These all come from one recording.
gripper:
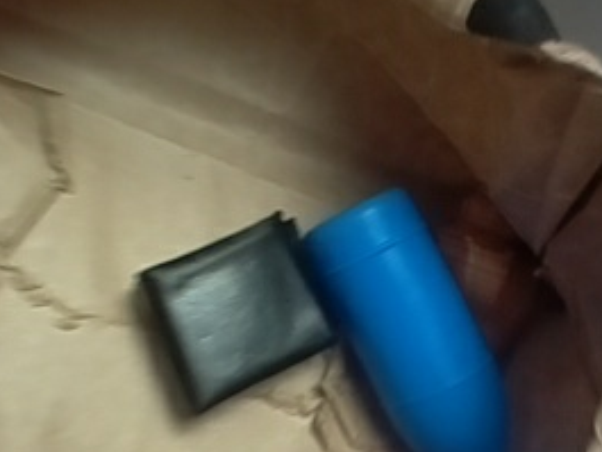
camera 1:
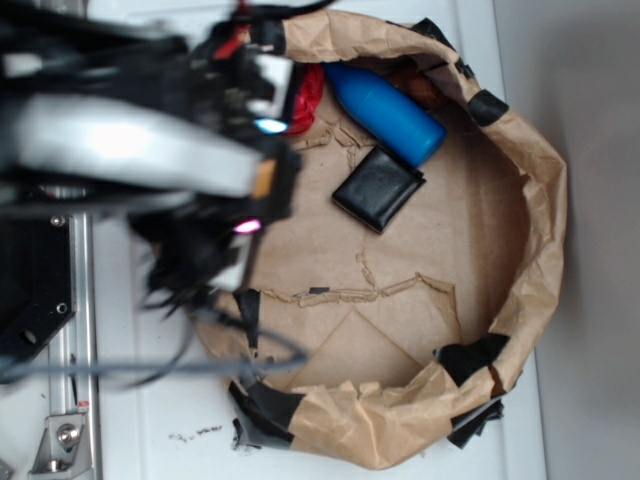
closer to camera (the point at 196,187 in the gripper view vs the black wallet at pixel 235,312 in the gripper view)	The black wallet at pixel 235,312 in the gripper view.
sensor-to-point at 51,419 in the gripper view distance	23.2 centimeters.
